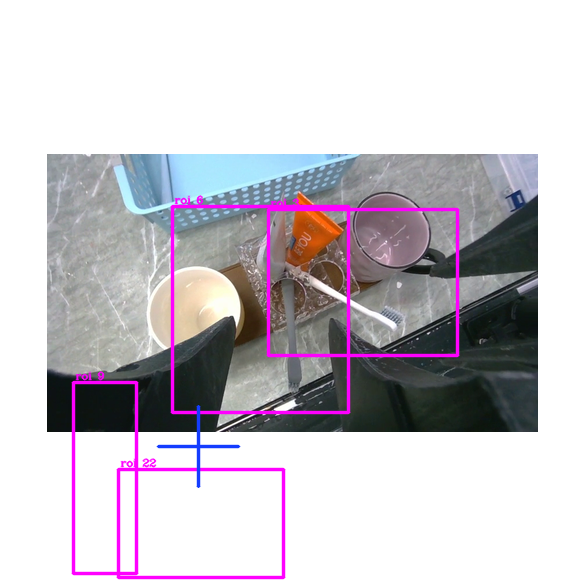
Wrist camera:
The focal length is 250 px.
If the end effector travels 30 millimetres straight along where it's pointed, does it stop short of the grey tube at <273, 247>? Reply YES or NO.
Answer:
YES
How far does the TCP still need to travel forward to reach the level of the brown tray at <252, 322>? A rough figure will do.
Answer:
97 millimetres
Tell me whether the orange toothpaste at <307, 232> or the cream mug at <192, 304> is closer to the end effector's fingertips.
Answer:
The orange toothpaste
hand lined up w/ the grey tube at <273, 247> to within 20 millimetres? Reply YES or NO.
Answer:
YES
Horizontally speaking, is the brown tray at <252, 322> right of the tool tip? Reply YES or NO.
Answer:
NO
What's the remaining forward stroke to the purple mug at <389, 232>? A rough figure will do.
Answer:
193 millimetres
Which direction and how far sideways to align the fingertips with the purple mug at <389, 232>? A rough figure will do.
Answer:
Right 133 millimetres
